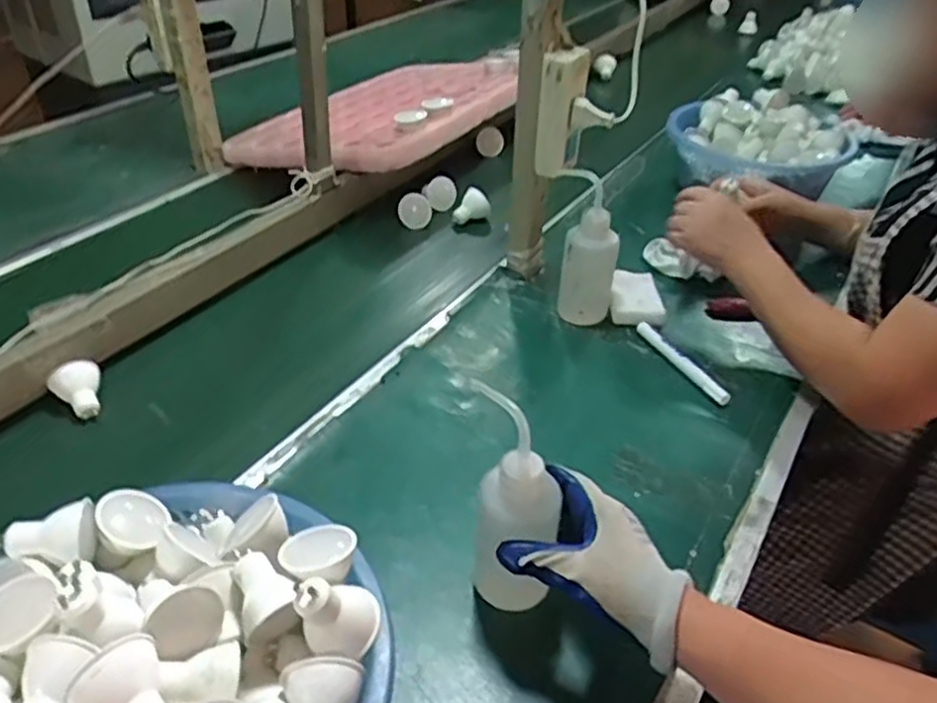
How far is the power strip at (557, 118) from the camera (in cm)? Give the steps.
Endpoints: (568, 49), (553, 178)
Real span ≈ 14.1 cm
Span in pixels = √((568 - 553)² + (178 - 49)²) = 130 px
Focal length ≈ 750 px
Depth = focal length × real span / span in pixels = 750 × 14.1 / 130 = 81.3 cm
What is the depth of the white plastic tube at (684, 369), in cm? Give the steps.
Endpoints: (638, 323), (728, 403)
Real span ≈ 13.3 cm
Span in pixels = √((728 - 638)² + (403 - 323)²) = 120 px
Depth = focal length × real span / span in pixels = 750 × 13.3 / 120 = 83.1 cm
